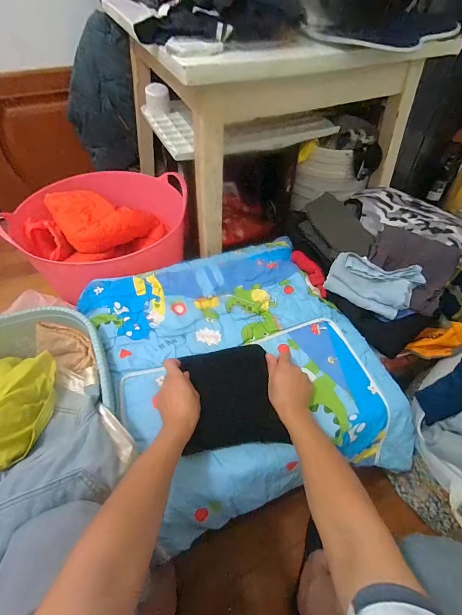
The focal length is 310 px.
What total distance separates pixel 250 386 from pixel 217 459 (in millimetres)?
134

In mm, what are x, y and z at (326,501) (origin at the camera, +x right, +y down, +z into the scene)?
(113, 228, 351)

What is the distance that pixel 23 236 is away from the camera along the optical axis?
0.845 meters

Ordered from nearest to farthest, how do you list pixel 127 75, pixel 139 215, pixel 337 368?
pixel 337 368, pixel 139 215, pixel 127 75

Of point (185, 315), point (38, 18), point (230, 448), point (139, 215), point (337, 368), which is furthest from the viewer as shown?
point (38, 18)

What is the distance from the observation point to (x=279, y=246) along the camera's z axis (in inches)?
32.84

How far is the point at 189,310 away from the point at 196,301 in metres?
0.030

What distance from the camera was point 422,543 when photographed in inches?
13.12

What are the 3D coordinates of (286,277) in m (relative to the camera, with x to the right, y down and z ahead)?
(0.131, -0.068, 0.745)

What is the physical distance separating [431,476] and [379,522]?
39.0 cm

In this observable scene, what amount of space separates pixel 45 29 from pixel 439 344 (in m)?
1.829

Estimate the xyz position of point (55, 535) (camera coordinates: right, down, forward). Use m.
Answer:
(-0.203, 0.265, 0.350)

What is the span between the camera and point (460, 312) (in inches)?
28.78

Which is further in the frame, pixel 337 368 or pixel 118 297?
pixel 118 297

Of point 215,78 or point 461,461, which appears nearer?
point 461,461

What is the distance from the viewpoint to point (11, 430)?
494 millimetres

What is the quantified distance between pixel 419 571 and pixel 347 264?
1.710 ft

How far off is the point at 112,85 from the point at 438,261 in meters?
1.128

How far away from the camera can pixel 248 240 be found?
1101mm

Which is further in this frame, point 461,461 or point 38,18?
point 38,18

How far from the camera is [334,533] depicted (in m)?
0.324

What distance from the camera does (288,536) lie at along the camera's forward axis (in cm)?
67.1

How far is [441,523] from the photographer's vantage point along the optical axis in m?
0.632
